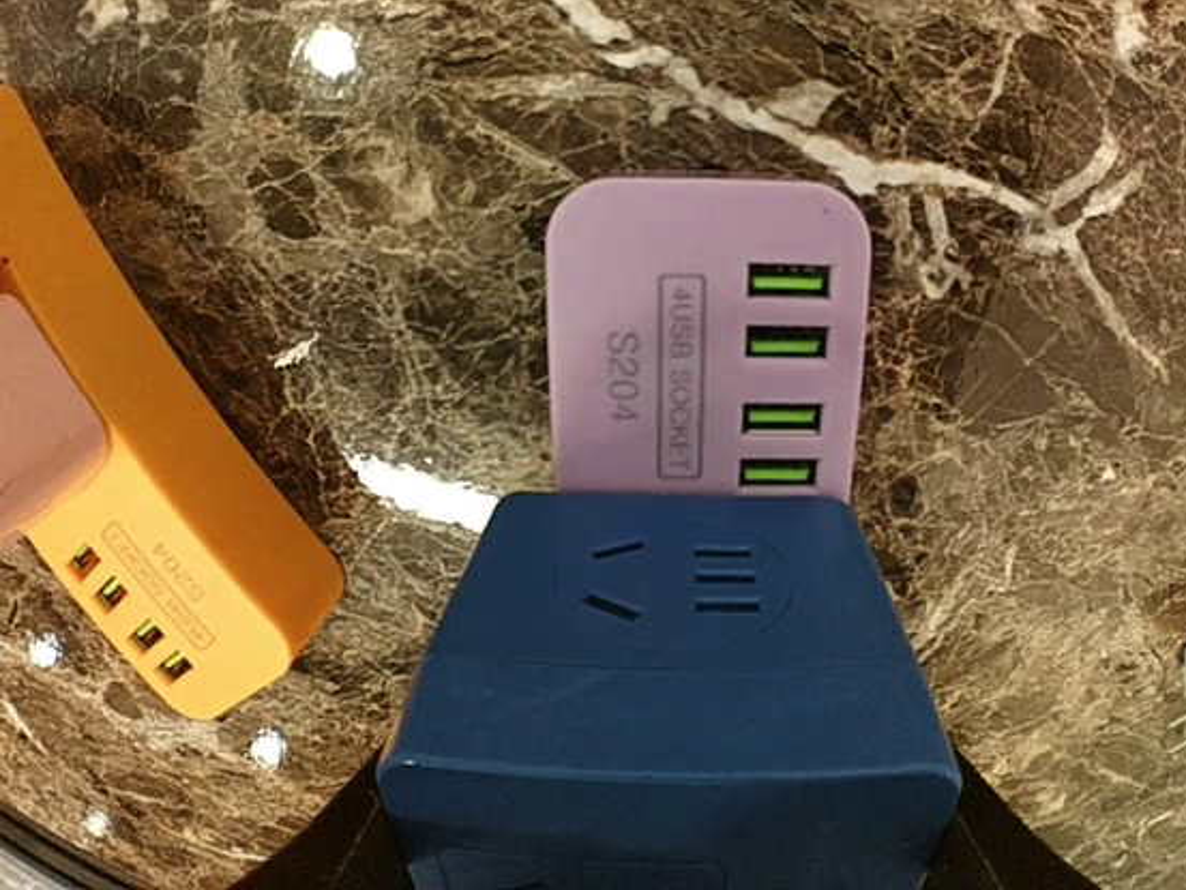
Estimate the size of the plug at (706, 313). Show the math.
Real size: about 4.8 cm
Opposite edges: (701, 492), (711, 179)
Size in the image = sqrt((711 - 701)^2 + (492 - 179)^2) = 313 px
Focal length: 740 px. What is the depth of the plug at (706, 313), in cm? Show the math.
Distance = focal length * real size / size in the image = 740 * 4.8 / 313 = 11.3 cm
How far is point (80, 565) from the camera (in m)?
0.127
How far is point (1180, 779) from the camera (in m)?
0.187
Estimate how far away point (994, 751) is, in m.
0.176
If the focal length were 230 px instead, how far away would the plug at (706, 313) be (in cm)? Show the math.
Distance = focal length * real size / size in the image = 230 * 4.8 / 313 = 3.5 cm
